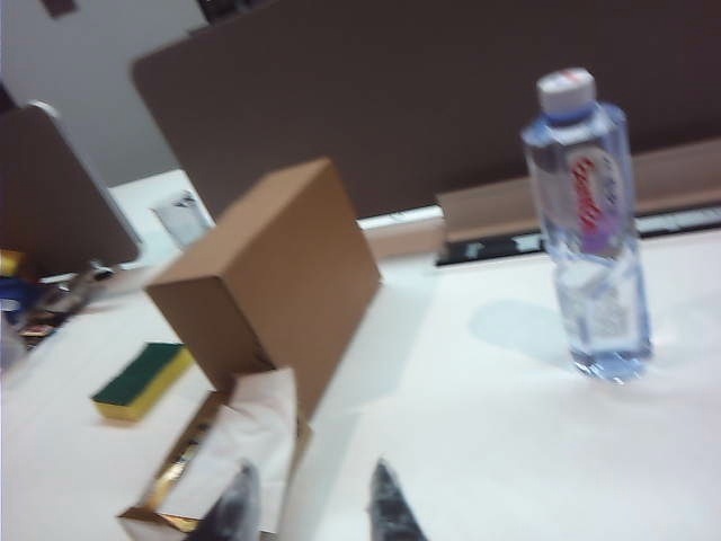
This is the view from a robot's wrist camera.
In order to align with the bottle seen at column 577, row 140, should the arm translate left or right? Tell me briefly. Looks like right.
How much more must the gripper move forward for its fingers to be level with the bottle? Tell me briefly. Around 0.251 meters forward.
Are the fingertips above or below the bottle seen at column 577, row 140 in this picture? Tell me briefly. The fingertips appear below the bottle seen at column 577, row 140 in the picture.
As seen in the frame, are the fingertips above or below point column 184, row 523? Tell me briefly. In the frame, the fingertips are above point column 184, row 523.
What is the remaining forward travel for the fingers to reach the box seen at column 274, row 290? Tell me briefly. Roughly 0.323 meters ahead of the tips.
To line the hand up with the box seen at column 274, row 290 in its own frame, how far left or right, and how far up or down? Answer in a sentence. You'd move 0.082 meters to the left and 0.178 meters down.
